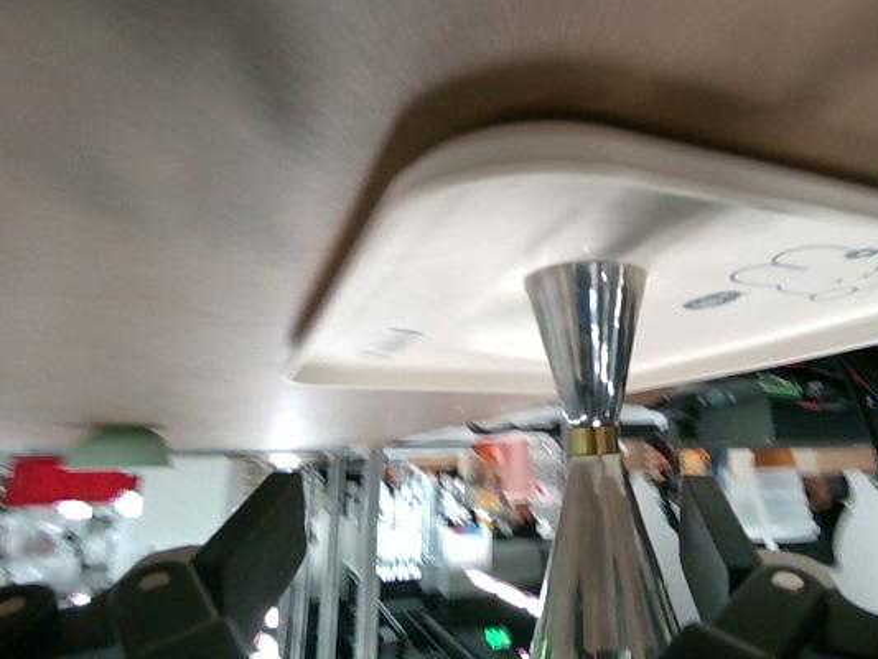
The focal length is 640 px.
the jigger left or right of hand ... Right.
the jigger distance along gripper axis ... 0.4 inches.
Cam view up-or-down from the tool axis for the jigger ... Down.
